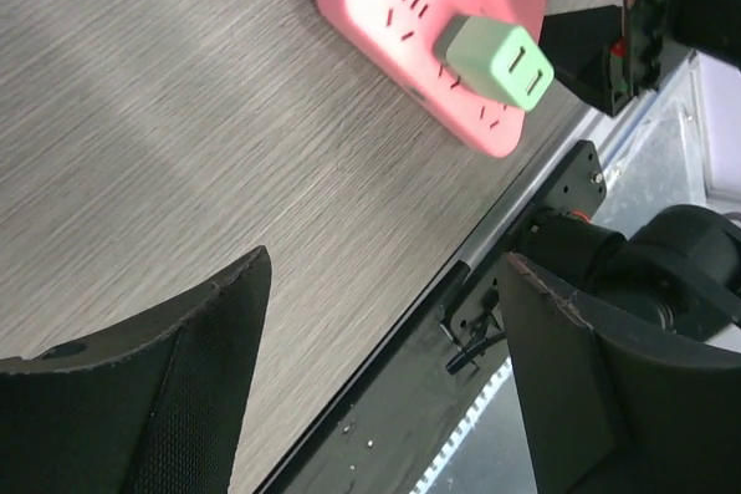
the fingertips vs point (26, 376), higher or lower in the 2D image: higher
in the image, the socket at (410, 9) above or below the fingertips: above
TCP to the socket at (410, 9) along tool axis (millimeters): 133
